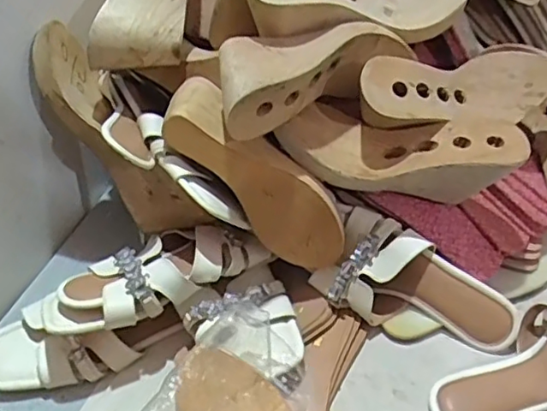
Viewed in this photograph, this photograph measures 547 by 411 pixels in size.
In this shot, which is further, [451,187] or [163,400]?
[451,187]

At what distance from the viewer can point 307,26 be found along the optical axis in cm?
53.2

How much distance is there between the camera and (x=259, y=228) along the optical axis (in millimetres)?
561

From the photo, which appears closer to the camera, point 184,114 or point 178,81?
point 184,114

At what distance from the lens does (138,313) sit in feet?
1.741

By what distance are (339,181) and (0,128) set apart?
31.5 cm

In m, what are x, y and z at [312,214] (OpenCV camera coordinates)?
(0.037, 0.008, 0.546)

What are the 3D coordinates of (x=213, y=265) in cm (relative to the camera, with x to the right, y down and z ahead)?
(-5.6, 5.7, 56.0)

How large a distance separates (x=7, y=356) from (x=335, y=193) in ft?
1.141

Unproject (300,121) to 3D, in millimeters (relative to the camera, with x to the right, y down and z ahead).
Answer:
(25, -78, 543)

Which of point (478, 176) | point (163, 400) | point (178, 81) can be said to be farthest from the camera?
point (178, 81)

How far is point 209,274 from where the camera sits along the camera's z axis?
0.559m

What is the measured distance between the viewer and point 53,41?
1.831ft

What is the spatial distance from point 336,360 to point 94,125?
0.322 metres

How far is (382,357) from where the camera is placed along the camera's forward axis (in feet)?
1.865

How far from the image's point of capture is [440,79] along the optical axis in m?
0.556

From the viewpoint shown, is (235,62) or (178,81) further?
(178,81)

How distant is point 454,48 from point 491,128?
0.114 m

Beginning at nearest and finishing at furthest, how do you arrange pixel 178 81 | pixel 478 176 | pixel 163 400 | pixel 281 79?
pixel 163 400
pixel 281 79
pixel 478 176
pixel 178 81

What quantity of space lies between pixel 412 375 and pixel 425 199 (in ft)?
0.567

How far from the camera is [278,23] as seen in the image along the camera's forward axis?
52.1 cm

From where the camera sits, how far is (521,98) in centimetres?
59.1

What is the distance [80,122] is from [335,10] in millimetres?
258
